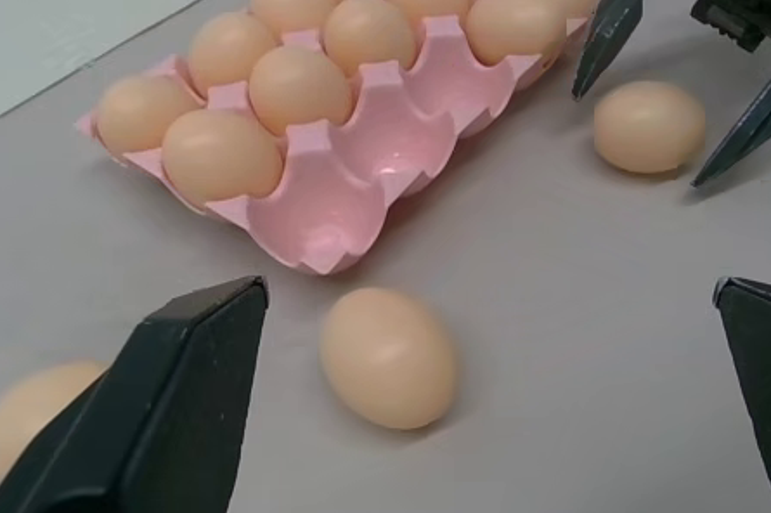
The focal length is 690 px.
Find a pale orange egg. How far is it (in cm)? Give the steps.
Pixel: (298, 89)
Endpoints: (249, 95), (345, 79)
Size in the image = √((345 - 249)² + (95 - 79)²) = 97 px
Actual size ≈ 3.8 cm
Depth = focal length · actual size / size in the image = 690 · 3.8 / 97 = 27.0 cm
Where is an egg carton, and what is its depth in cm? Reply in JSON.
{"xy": [349, 172], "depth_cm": 25.9}
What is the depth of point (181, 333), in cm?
7.5
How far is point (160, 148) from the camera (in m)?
0.260
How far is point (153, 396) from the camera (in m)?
0.066
